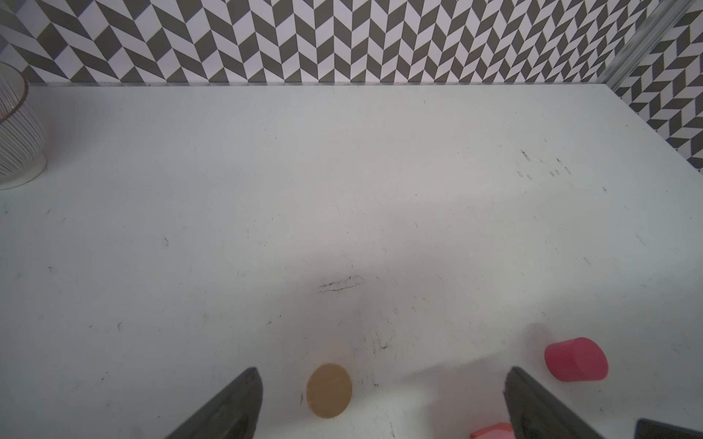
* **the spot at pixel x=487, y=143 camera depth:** 14.1 inches.
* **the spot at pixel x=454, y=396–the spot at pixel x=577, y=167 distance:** 14.3 inches.
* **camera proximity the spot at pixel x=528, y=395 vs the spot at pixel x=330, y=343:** The spot at pixel x=528, y=395.
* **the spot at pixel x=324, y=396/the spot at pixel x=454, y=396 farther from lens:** The spot at pixel x=454, y=396.
